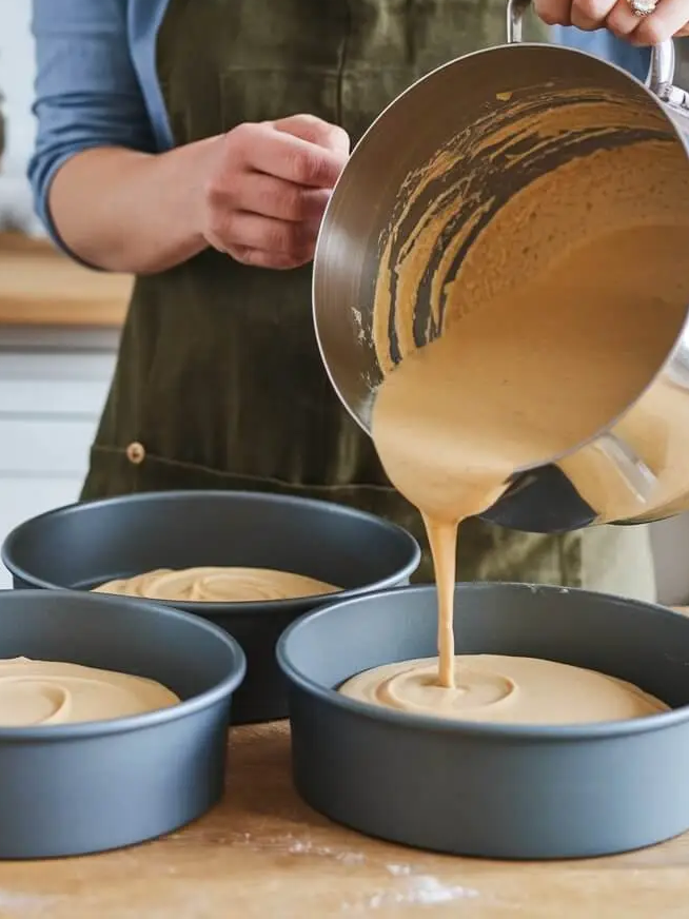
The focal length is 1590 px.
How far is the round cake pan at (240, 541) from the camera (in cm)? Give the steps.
Edge pixels: (0, 554), (419, 554)
Real size ≈ 30.0 cm
Apparent size = 419 - 0 = 419 px
Distance = focal length · real size / apparent size = 1590 · 30.0 / 419 = 113.8 cm
